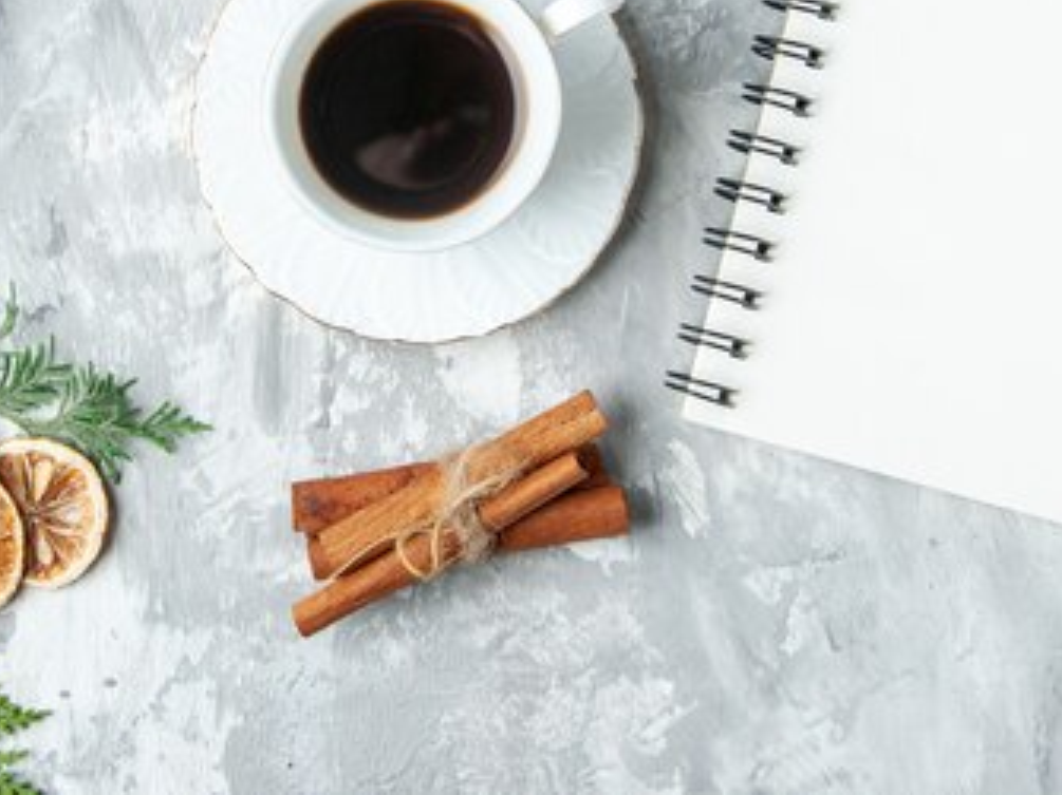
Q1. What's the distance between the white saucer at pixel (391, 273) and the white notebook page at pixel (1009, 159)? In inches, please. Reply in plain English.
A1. About 6.8 inches.

